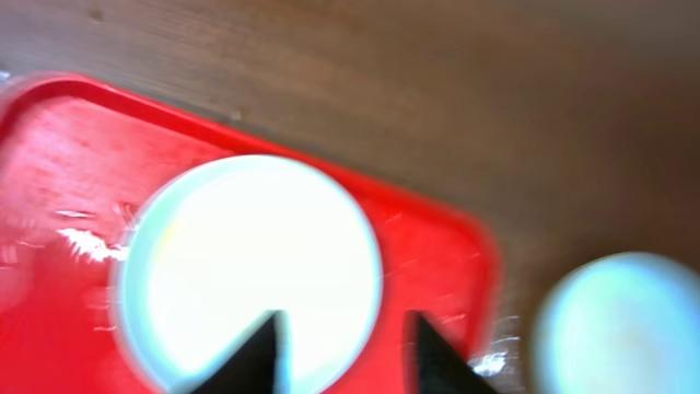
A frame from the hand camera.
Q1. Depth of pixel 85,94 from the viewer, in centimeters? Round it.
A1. 27 cm

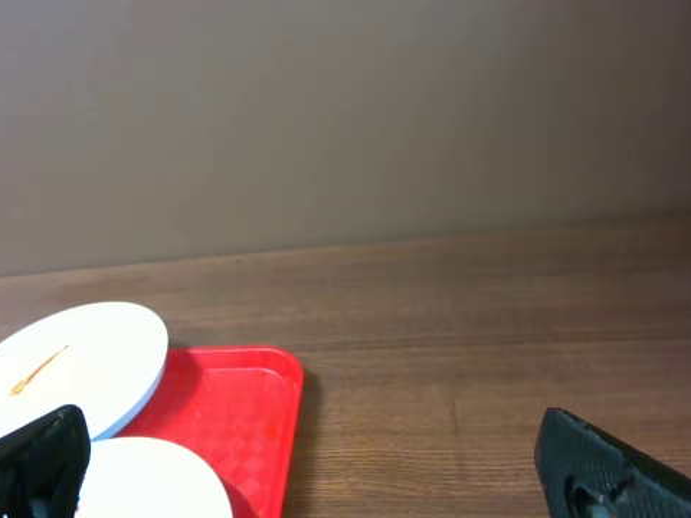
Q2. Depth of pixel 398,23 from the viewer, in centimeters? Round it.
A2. 52 cm

